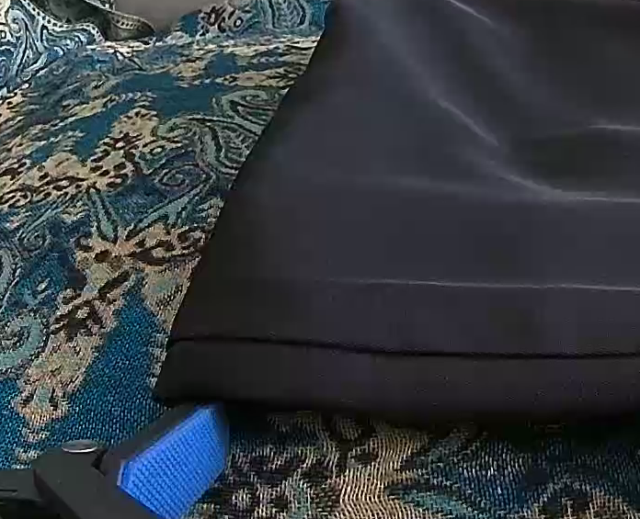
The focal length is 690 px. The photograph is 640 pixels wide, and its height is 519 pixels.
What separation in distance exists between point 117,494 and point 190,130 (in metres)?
0.233

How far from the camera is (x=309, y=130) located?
216 millimetres

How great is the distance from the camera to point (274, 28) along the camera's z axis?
1.545ft

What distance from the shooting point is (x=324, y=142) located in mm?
211

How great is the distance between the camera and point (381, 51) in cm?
24.5

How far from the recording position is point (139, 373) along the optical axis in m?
0.184

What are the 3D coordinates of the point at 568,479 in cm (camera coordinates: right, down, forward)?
(5.4, 5.0, 14.0)

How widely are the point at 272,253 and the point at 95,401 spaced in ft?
0.213

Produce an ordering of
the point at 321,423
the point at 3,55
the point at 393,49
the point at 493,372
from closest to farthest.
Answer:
the point at 493,372 < the point at 321,423 < the point at 393,49 < the point at 3,55

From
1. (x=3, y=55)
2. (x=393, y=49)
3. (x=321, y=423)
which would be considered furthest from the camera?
(x=3, y=55)

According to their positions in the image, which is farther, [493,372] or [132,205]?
[132,205]

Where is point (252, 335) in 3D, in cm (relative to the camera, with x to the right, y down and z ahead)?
(-1.6, 1.8, 15.9)

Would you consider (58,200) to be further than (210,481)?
Yes

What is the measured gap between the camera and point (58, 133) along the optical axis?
33.0 centimetres

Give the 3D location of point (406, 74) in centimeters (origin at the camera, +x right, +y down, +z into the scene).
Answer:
(3.0, -6.6, 23.9)

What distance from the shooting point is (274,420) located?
166mm

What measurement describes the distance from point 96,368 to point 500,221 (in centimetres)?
12.0

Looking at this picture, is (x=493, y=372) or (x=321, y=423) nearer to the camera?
(x=493, y=372)

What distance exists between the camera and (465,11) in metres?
0.282

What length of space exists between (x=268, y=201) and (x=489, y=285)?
0.222 ft

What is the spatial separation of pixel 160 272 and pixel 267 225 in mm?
53

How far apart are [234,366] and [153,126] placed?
18.6cm

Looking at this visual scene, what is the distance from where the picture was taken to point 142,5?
52.1 cm
